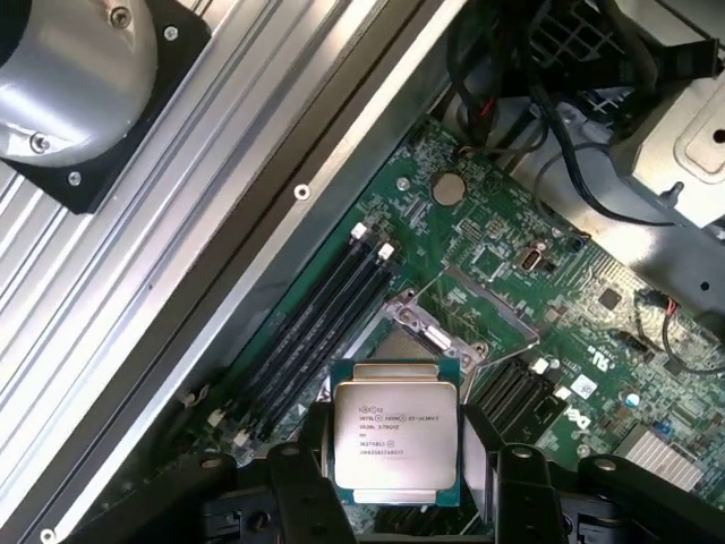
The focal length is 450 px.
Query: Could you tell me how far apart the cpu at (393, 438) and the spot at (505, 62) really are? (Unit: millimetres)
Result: The straight-line distance between the cpu at (393, 438) and the spot at (505, 62) is 239 mm.
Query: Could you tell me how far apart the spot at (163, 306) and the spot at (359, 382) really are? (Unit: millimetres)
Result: The straight-line distance between the spot at (163, 306) and the spot at (359, 382) is 65 mm.
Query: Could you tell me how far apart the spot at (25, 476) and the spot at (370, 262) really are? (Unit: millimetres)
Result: The straight-line distance between the spot at (25, 476) and the spot at (370, 262) is 309 mm.
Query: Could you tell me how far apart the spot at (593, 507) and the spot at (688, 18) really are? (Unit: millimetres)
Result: The straight-line distance between the spot at (593, 507) and the spot at (688, 18) is 212 mm.
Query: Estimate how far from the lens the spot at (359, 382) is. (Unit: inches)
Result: The depth of the spot at (359, 382) is 5.5 in.
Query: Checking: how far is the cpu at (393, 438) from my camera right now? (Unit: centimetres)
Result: In this image, the depth of the cpu at (393, 438) is roughly 13.6 cm.
